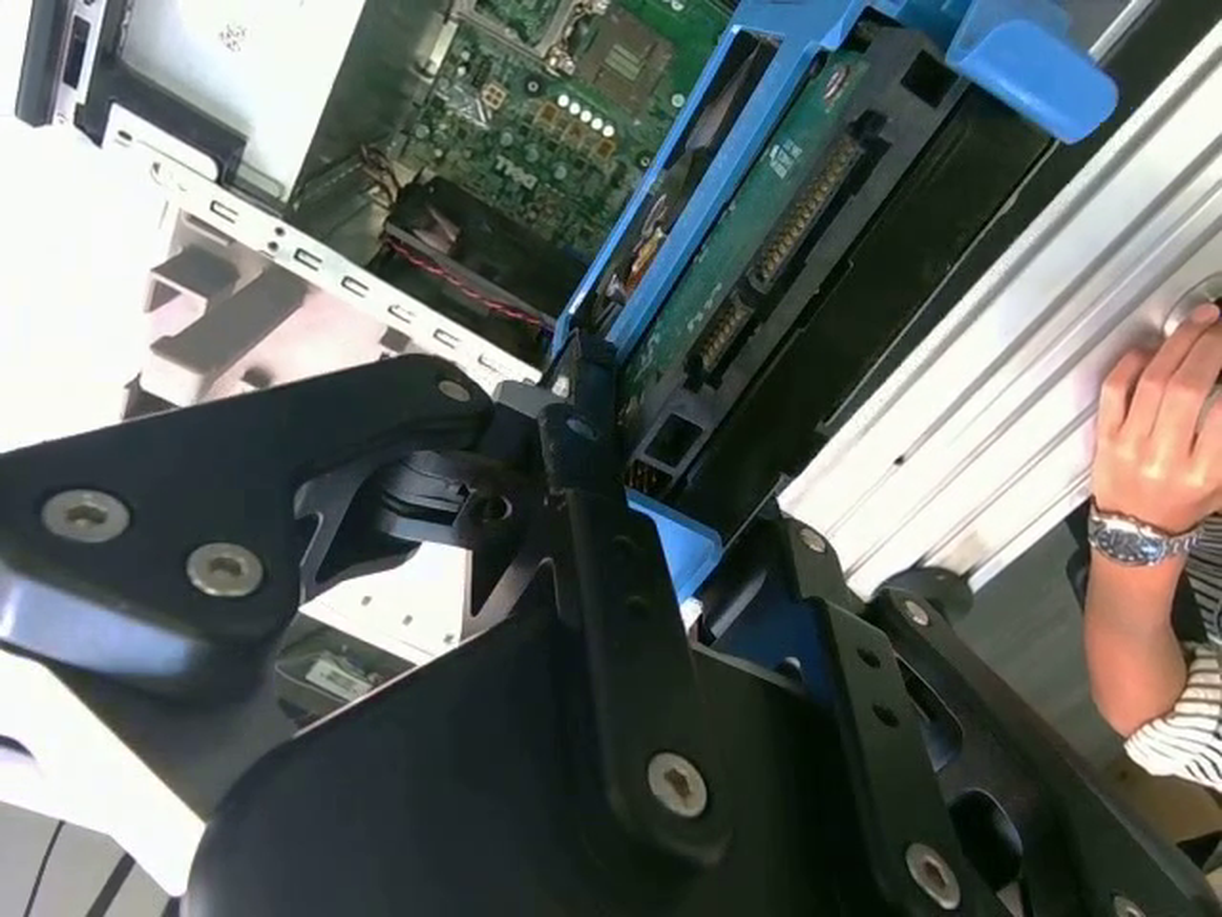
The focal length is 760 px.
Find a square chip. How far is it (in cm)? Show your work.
Pixel: (625, 62)
Opposite edges: (594, 42), (659, 79)
Span in pixels = √((659 − 594)² + (79 − 42)²) = 75 px
Actual span ≈ 4.0 cm
Depth = focal length × actual span / span in pixels = 760 × 4.0 / 75 = 40.5 cm
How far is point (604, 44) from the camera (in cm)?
40.8
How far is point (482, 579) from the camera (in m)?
0.11
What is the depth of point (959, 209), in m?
0.10
